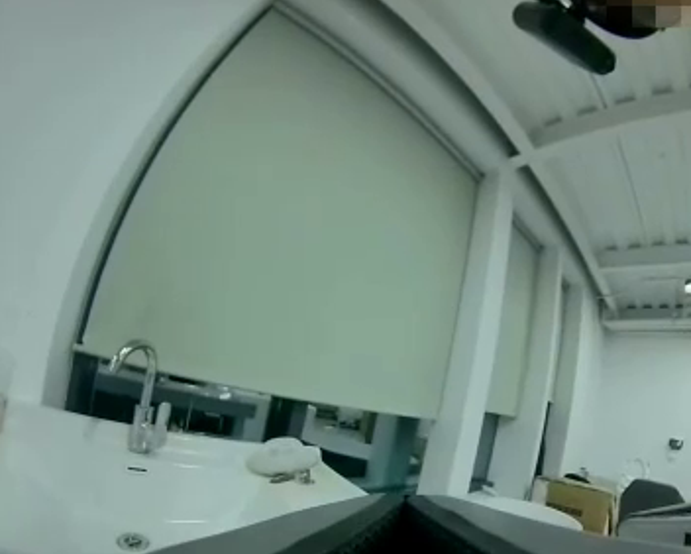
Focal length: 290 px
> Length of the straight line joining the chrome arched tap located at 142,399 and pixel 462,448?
4.6 feet
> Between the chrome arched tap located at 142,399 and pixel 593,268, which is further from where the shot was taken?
pixel 593,268
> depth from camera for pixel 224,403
4.6 feet
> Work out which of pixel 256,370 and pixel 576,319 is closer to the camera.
pixel 256,370
